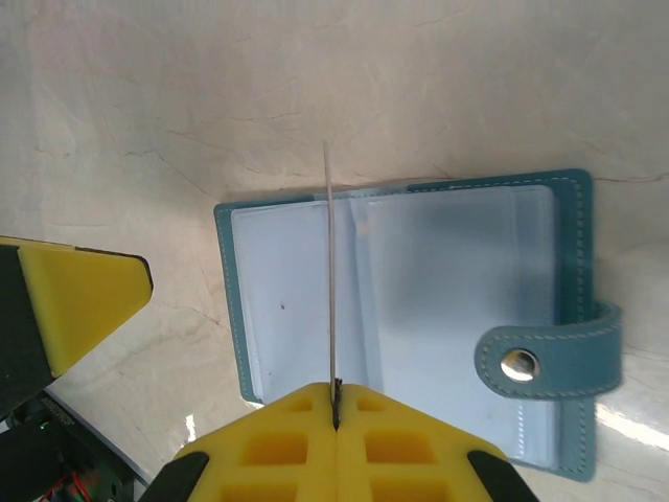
| the open card holder seen at (450, 282) sideways correction | right: 4 cm |
| TCP to the open card holder seen at (450, 282) along tool axis | 6 cm |
